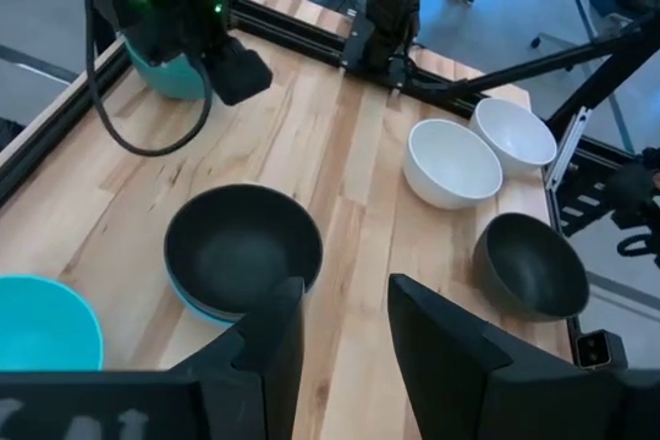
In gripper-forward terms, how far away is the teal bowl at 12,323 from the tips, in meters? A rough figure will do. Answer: 0.20 m
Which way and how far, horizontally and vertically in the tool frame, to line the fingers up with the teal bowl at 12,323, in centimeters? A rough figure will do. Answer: 27 cm to the left / 15 cm down
